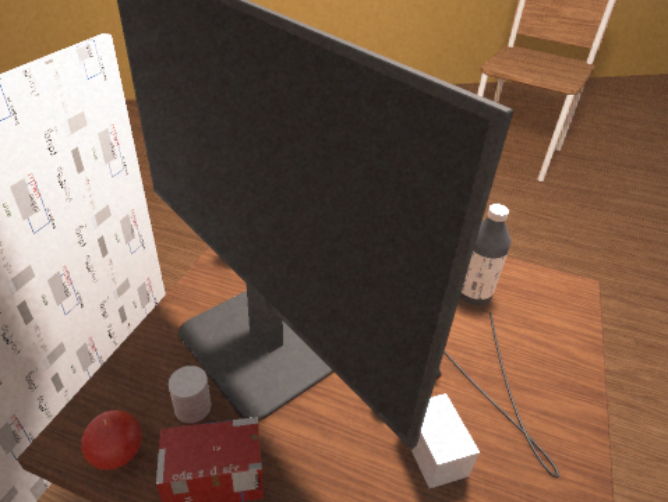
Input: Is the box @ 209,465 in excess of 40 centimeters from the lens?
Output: yes
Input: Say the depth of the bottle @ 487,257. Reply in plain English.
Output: Looking through the camera, the bottle @ 487,257 is about 83.0 centimeters away.
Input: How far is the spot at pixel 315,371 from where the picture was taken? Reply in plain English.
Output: The spot at pixel 315,371 sits 76.0 centimeters from the camera.
